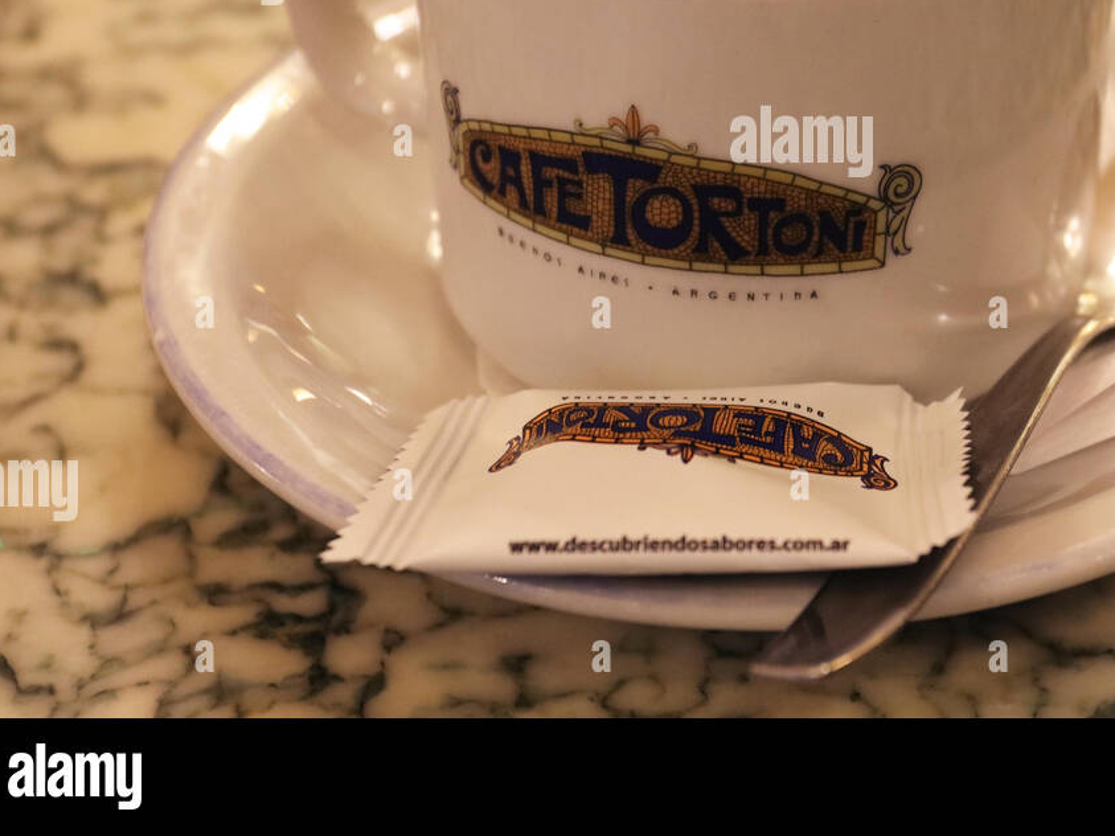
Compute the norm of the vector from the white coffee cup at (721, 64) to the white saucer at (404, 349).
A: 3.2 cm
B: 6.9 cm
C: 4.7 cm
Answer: B: 6.9 cm
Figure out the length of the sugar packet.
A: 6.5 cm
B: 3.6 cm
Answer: A: 6.5 cm
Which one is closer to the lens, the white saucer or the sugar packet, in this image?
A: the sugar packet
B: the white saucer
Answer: A: the sugar packet
